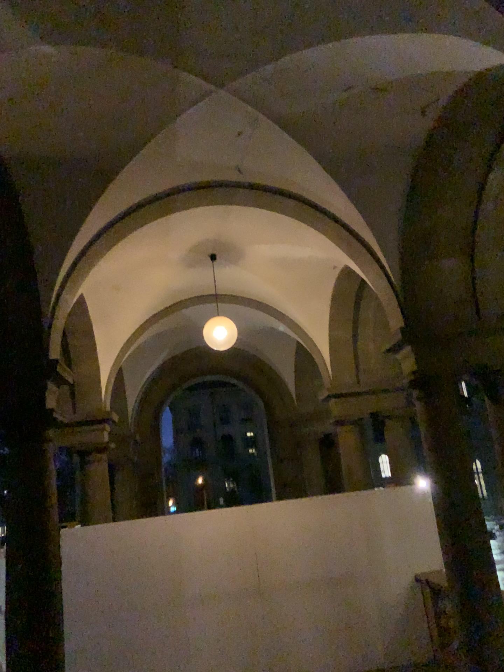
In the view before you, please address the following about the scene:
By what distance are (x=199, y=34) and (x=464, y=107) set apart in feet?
6.52

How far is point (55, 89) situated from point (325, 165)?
7.76 feet

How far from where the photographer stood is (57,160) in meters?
4.28

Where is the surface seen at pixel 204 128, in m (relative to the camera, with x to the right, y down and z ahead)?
(-0.37, -1.62, 4.52)

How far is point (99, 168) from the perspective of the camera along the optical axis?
4602mm

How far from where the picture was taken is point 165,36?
348cm

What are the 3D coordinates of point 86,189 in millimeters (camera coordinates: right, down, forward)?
(-1376, -1172, 4688)

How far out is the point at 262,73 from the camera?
3967mm

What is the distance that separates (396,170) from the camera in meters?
4.85

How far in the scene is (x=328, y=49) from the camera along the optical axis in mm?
3707

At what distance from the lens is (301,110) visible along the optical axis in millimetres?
4316

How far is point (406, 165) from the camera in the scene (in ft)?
15.6

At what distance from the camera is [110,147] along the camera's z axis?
14.5ft

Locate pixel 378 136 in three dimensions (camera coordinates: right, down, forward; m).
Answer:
(1.03, -1.55, 4.52)
